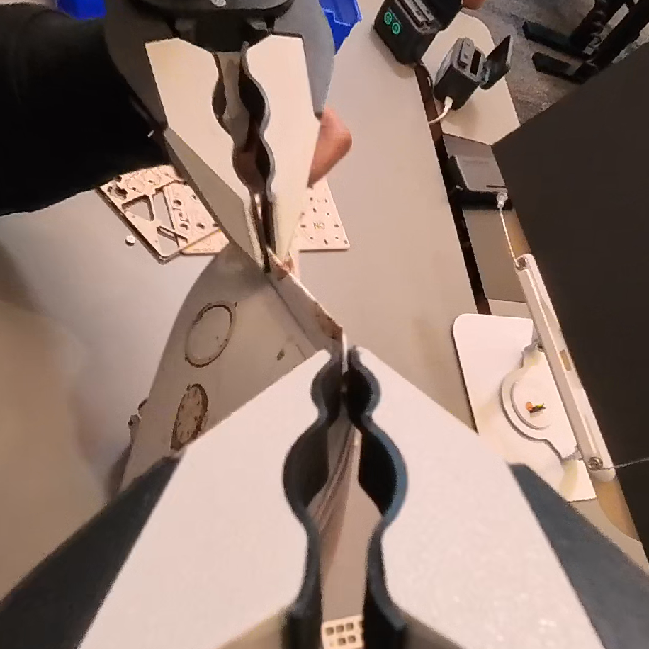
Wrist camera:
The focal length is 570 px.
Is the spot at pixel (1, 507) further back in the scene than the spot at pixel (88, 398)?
No
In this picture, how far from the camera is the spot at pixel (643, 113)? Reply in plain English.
Its depth is about 497 millimeters.
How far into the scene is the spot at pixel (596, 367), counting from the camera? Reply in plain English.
475 millimeters from the camera.
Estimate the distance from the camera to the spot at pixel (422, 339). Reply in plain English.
Approximately 624 millimeters.
